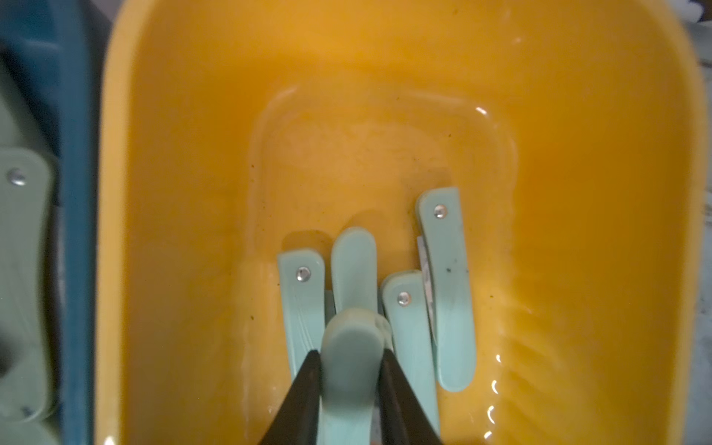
**Question:** I want to know how far the mint knife seen at (348, 330) is from the camera.
**Answer:** 3.2 inches

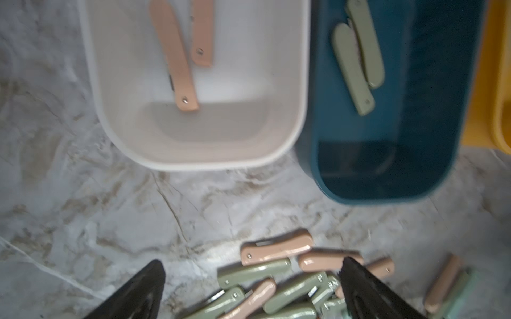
**Question:** I want to know how far the white box seen at (304, 83) is from the camera.
**Answer:** 5.8 inches

